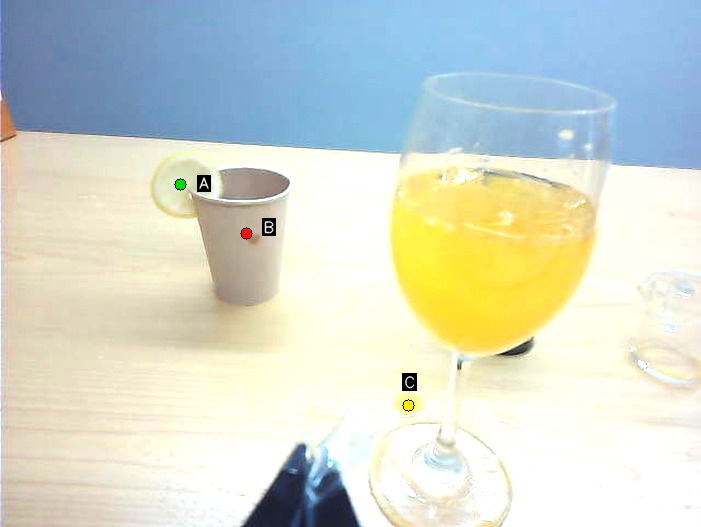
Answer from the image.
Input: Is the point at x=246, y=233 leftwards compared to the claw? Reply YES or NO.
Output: YES.
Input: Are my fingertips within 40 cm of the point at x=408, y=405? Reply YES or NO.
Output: YES.
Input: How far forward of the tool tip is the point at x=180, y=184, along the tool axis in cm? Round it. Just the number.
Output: 27
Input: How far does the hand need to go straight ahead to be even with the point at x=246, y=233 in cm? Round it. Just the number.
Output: 26
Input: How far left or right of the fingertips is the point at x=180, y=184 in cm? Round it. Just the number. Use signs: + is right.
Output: -12
